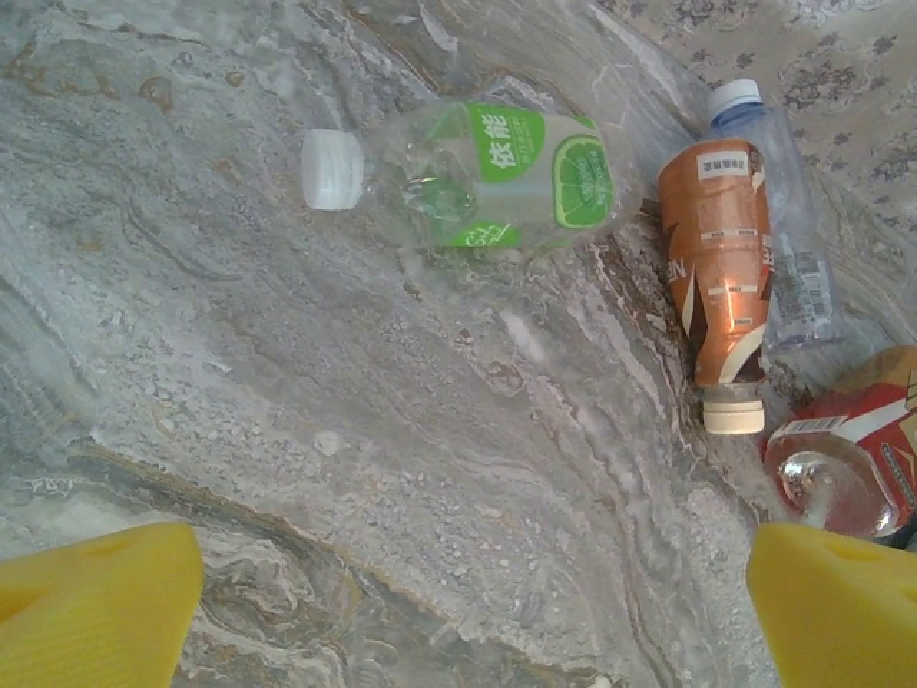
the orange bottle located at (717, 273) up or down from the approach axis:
Down
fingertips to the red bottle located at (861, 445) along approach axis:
0.181 m
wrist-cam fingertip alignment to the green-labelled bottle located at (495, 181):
Right: 0.009 m / up: 0.031 m
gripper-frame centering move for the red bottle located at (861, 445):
Right: 0.210 m / down: 0.106 m
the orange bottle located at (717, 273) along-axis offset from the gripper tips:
0.227 m
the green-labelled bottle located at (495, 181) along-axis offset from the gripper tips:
0.177 m
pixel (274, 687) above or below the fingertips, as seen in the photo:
Below
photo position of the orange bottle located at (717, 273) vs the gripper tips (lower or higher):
Higher
